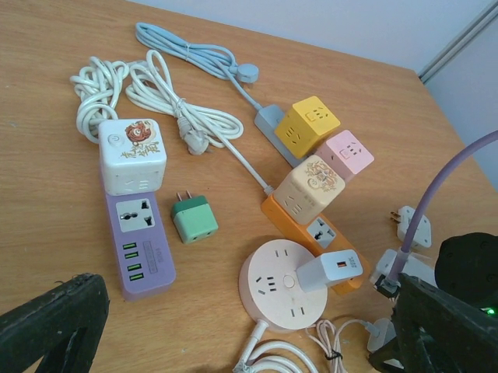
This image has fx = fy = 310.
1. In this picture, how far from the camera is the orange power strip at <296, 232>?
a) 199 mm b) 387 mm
b
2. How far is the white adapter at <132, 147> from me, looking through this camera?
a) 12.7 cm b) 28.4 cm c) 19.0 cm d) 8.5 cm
b
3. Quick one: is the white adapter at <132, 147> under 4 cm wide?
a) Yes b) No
b
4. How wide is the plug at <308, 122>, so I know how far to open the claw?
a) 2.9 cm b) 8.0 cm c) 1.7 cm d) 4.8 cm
b
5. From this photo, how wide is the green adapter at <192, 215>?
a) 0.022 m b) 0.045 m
b
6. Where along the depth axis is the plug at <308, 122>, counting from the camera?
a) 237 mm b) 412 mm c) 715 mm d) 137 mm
b
